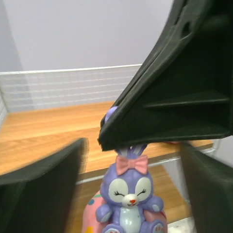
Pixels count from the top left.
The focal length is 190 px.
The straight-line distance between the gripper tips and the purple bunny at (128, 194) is four centimetres.
